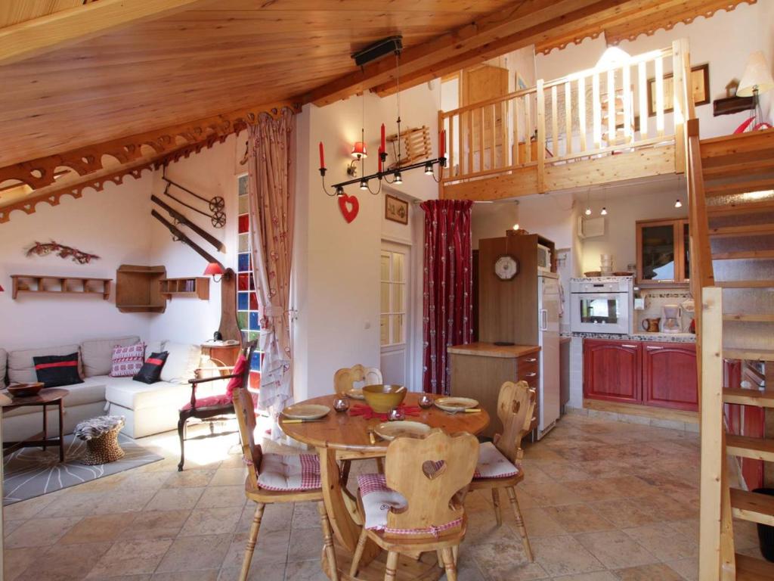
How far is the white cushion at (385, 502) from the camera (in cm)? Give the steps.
Endpoints: (382, 474), (382, 531)
Actual size ~ 25.1 cm
Apparent size = 531 - 474 = 57 px
Focal length ~ 400 px
Distance from the camera = focal length * actual size / apparent size = 400 * 25.1 / 57 = 176.1 cm
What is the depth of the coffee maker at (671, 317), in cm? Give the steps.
Endpoints: (671, 304), (671, 333)
Actual size ~ 36.6 cm
Apparent size = 333 - 304 = 29 px
Distance from the camera = focal length * actual size / apparent size = 400 * 36.6 / 29 = 504.8 cm
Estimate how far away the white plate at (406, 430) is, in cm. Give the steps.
Endpoints: (374, 433), (430, 427)
Actual size ~ 26.3 cm
Apparent size = sqrt((430 - 374)**2 + (433 - 427)**2) = 56 px
Distance from the camera = focal length * actual size / apparent size = 400 * 26.3 / 56 = 187.9 cm
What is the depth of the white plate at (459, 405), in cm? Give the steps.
Endpoints: (434, 403), (478, 406)
Actual size ~ 26.4 cm
Apparent size = sqrt((478 - 434)**2 + (406 - 403)**2) = 44 px
Distance from the camera = focal length * actual size / apparent size = 400 * 26.4 / 44 = 240.0 cm
